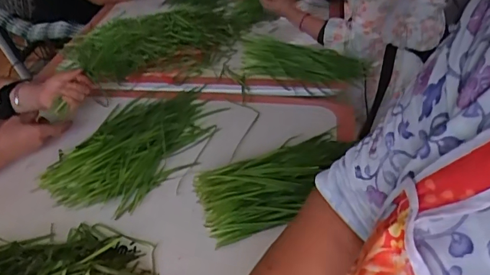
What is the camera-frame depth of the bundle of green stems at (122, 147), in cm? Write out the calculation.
Opposite edges: (58, 204), (196, 93)
Actual size parallel to the image plane ≈ 35.8 cm
Size in pixels = √((196 - 58)² + (204 - 93)²) = 177 px
Focal length ≈ 440 px
Distance from the camera = focal length · actual size / size in pixels = 440 · 35.8 / 177 = 89.0 cm
